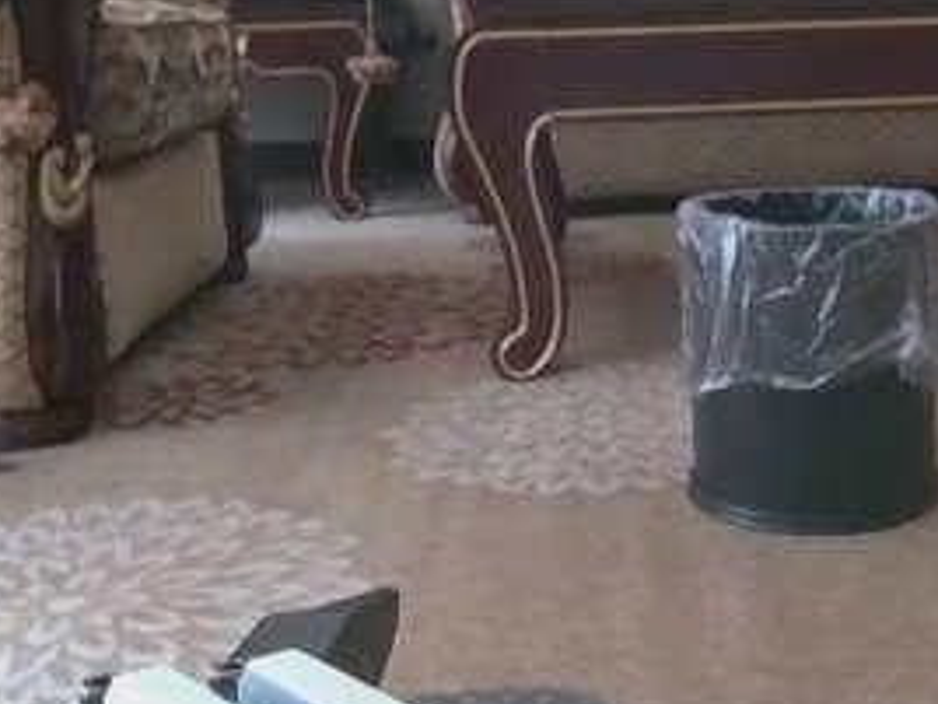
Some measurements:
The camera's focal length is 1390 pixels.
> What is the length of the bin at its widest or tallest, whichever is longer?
303 mm
